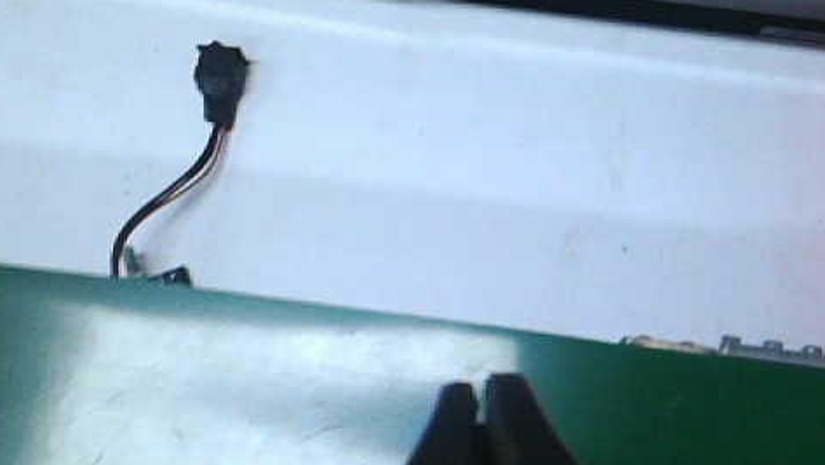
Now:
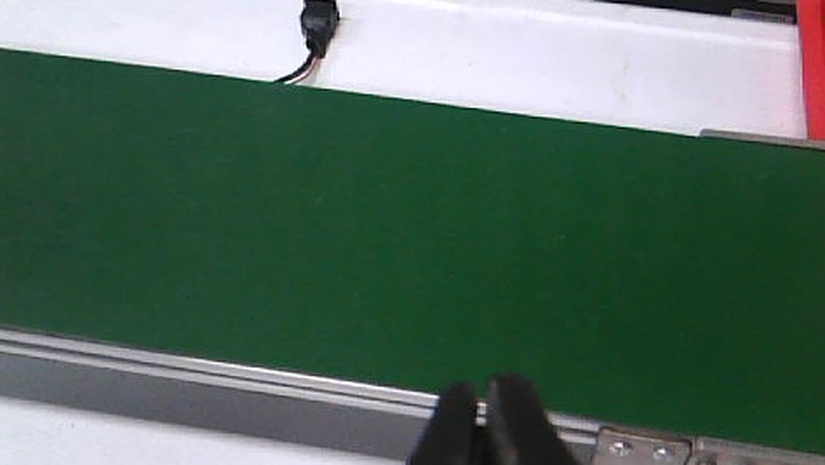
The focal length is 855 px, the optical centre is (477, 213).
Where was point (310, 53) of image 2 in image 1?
[214, 127]
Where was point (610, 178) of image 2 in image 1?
[594, 438]
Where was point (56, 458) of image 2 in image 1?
out of view
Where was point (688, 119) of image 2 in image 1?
[702, 211]
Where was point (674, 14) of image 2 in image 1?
[685, 39]
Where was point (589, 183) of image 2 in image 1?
[567, 449]
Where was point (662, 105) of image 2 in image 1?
[665, 193]
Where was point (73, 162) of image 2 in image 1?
out of view
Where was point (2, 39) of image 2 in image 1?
out of view
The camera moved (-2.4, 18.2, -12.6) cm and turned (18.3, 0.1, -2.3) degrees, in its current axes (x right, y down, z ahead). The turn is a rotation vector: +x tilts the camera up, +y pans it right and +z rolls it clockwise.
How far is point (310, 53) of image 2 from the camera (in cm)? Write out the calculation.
In image 1: (214, 127)
Lens distortion: small
Without the rotation = (214, 127) rotated by (-18.3, -0.1, 2.3) degrees = (206, 392)
Disparity in y = 392 - 53 = 339 px
Pixels from centre = 392 - 213 = 179 px
Depth = (focal length * move down - pixels from centre * move ahead) / disparity = (855 * 18.2 - 179 * (-12.6)) / 339 = (15561 - (-2255.4)) / 339 = 17816.4 / 339 = 52.6 cm
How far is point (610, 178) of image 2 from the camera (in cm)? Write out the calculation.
In image 1: (594, 438)
Lens distortion: small
Without the rotation = (594, 438) rotated by (-18.3, -0.1, 2.3) degrees = (594, 775)
Disparity in y = 775 - 178 = 597 px
Pixels from centre = 775 - 213 = 562 px
Depth = (focal length * move down - pixels from centre * move ahead) / disparity = (855 * 18.2 - 562 * (-12.6)) / 597 = (15561 - (-7081.2)) / 597 = 22642.2 / 597 = 37.9 cm
